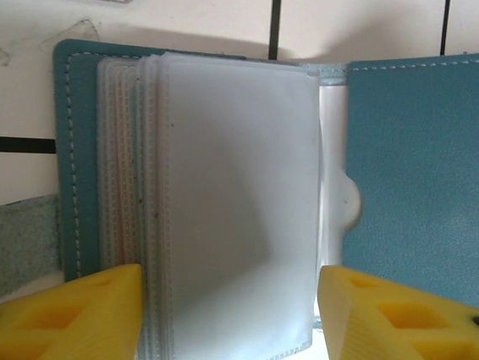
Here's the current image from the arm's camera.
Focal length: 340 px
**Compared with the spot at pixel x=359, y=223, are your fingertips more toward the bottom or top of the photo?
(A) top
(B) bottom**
B

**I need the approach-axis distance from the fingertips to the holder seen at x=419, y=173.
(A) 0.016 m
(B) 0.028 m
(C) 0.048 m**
B

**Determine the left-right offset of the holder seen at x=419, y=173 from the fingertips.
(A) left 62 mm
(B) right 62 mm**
B

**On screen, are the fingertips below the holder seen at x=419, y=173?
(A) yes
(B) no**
A

